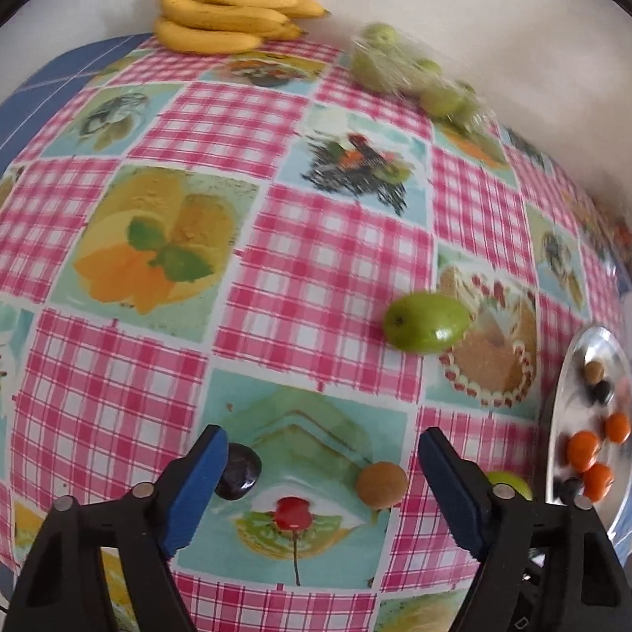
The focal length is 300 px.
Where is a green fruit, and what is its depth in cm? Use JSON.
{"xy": [425, 323], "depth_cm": 14.9}
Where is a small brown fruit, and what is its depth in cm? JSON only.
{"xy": [382, 484], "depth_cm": 14.0}
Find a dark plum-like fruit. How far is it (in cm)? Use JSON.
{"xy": [239, 470], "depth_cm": 13.4}
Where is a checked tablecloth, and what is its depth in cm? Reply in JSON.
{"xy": [329, 256], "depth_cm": 18.1}
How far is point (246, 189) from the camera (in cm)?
17.9
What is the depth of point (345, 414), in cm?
16.3
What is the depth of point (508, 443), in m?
0.184
